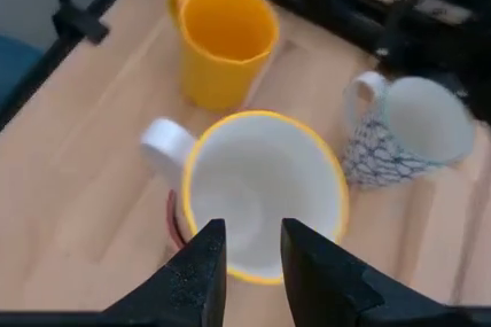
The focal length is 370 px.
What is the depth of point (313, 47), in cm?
46.6
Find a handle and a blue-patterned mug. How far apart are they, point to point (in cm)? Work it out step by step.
Handle: pixel (371, 79), depth ≈ 33.5 cm
Blue-patterned mug: pixel (414, 130), depth ≈ 33.9 cm
Offset in the image plane ≈ 6.2 cm
Depth offset = 33.9 - 33.5 = 0.4 cm
Total distance = √(offset in the image plane² + depth offset²) = √(6.2² + 0.4²) = 6.2 cm
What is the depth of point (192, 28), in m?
0.350
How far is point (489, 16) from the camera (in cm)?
24.4
